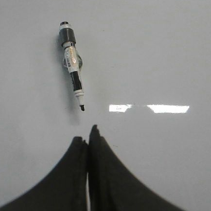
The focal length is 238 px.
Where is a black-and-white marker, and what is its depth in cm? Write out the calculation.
Location: (72, 63)
Edge pixels: (60, 22), (83, 98)
Size in pixels = sqrt((83 - 60)^2 + (98 - 22)^2) = 79 px
Physical size: about 12.3 cm
Depth = focal length * physical size / size in pixels = 238 * 12.3 / 79 = 37.1 cm
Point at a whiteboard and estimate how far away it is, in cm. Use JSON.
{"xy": [186, 47], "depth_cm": 37.8}
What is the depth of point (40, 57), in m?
0.384
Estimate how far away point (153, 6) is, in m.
0.390
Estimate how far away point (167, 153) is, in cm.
35.6
